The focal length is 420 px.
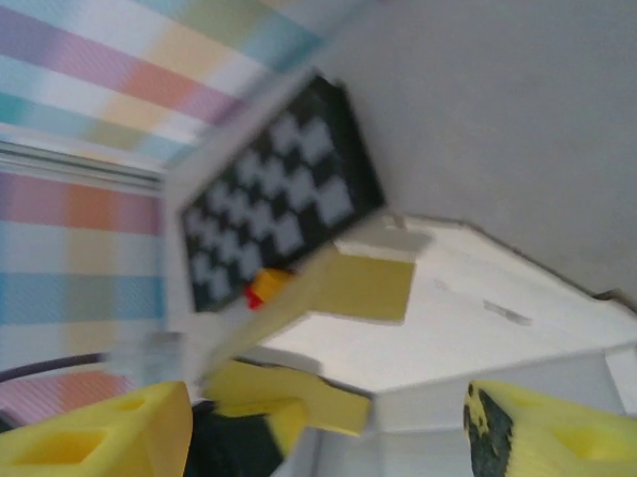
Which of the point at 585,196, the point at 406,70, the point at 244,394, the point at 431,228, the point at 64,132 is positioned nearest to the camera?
the point at 431,228

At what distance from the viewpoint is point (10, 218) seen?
710mm

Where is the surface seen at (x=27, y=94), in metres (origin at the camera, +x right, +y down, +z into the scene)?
(-0.415, -0.205, 0.598)

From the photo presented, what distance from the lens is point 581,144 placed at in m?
0.323

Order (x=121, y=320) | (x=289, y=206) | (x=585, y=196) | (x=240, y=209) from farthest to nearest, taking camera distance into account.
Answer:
(x=121, y=320), (x=240, y=209), (x=289, y=206), (x=585, y=196)

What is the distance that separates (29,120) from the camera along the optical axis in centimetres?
65.6

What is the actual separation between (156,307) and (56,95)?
426mm

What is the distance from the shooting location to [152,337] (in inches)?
10.85

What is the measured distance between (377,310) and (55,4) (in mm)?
525

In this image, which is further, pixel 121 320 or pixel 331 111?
pixel 121 320

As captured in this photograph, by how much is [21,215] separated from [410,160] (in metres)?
0.675

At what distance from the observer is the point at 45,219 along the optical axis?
2.452 feet

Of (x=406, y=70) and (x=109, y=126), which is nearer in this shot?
(x=406, y=70)

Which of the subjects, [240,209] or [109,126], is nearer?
[240,209]

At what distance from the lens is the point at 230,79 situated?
611mm

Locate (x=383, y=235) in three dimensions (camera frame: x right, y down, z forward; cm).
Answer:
(2.0, -0.1, 13.1)

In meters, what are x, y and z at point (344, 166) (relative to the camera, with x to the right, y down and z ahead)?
(0.027, -0.076, 0.445)

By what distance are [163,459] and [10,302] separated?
77.0 centimetres

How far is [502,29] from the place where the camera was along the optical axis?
1.237 ft

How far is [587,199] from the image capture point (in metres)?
0.318

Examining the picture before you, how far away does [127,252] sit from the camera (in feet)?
2.743

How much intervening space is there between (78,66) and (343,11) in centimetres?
35.2

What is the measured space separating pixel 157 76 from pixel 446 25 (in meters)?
0.392
